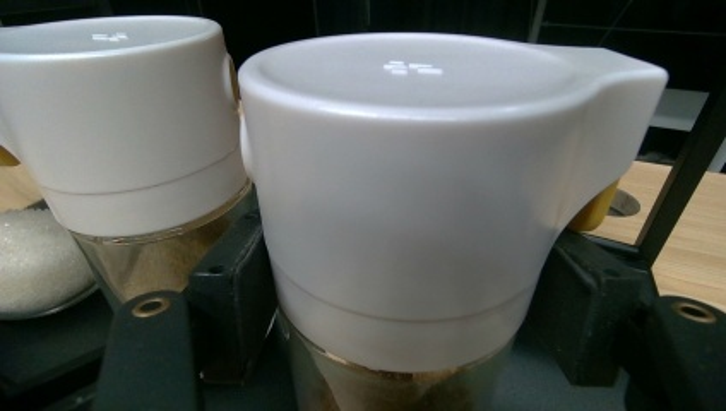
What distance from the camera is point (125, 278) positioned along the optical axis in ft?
0.356

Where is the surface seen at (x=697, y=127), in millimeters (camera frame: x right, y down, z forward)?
(155, -37, 170)

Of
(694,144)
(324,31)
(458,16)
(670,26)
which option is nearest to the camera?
(694,144)

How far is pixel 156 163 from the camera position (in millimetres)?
94

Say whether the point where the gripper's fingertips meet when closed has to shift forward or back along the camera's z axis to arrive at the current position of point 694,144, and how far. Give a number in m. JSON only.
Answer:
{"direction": "forward", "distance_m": 0.059}

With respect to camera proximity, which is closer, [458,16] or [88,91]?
[88,91]

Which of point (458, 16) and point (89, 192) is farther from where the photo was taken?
point (458, 16)

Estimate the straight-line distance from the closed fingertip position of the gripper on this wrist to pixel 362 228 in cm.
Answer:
6.6

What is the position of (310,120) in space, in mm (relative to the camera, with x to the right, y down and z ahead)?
(-6, -10, 41)

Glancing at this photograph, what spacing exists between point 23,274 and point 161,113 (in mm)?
132

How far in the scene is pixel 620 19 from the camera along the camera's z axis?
1.418 m

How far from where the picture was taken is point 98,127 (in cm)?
8.6

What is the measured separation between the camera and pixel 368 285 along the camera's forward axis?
51 mm

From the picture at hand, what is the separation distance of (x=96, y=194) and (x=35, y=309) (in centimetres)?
12.2

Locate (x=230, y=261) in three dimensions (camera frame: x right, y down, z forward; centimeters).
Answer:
(-2.4, 1.0, 6.9)

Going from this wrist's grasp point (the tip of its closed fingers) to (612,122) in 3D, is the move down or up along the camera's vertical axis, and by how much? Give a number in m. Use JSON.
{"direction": "up", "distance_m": 0.020}

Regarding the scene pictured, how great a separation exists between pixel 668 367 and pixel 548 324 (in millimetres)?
23

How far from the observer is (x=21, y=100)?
83mm

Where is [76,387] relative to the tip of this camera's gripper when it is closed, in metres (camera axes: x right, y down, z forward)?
(-0.124, 0.065, 0.036)

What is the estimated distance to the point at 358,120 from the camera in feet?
0.129

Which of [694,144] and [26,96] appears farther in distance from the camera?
[694,144]

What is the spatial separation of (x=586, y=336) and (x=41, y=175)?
129 millimetres

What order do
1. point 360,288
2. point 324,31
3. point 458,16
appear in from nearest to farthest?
point 360,288 < point 324,31 < point 458,16

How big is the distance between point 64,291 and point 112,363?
161 millimetres

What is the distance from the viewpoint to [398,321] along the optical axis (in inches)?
2.13

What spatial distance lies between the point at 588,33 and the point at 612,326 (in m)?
1.781

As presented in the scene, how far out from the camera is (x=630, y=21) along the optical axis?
140.8cm
